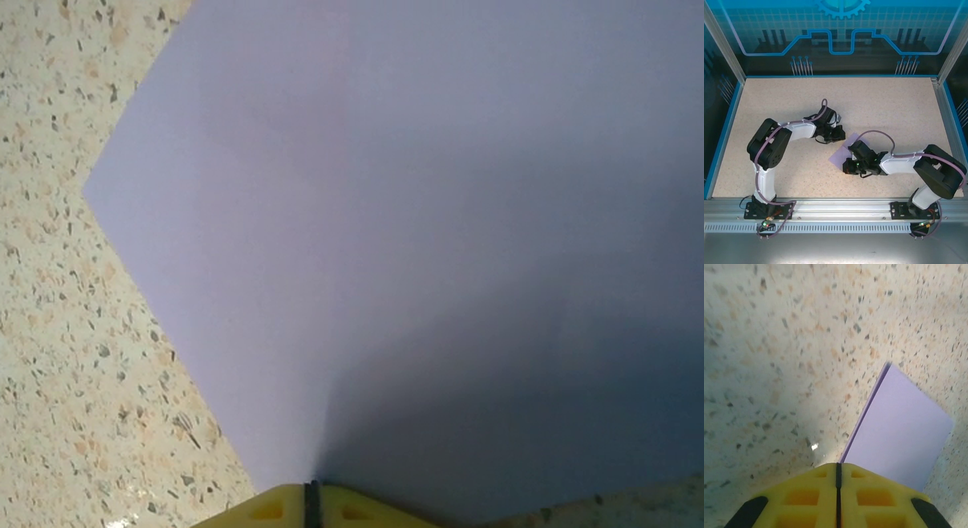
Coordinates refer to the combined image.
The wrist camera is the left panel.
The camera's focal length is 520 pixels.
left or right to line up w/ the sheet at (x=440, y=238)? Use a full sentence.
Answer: With respect to the fingers, the sheet at (x=440, y=238) is located on the right.
